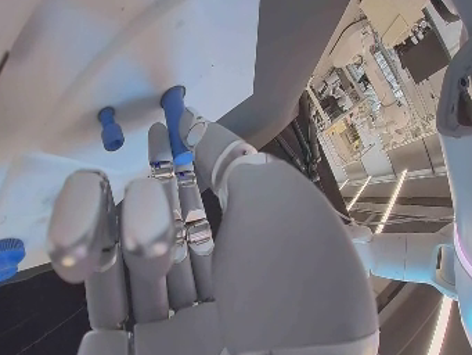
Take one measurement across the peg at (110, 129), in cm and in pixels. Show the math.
Real span ~ 2.4 cm
Edge pixels: (105, 106), (115, 150)
Span in the image = sqrt((115 - 105)**2 + (150 - 106)**2) = 45 px
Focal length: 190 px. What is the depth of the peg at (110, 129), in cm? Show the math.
Distance = focal length * real span / span in the image = 190 * 2.4 / 45 = 10.1 cm
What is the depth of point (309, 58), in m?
0.251
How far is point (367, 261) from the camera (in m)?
0.360
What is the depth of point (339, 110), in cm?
319.3
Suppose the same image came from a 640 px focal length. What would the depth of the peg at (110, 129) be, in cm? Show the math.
Distance = focal length * real span / span in the image = 640 * 2.4 / 45 = 34.1 cm
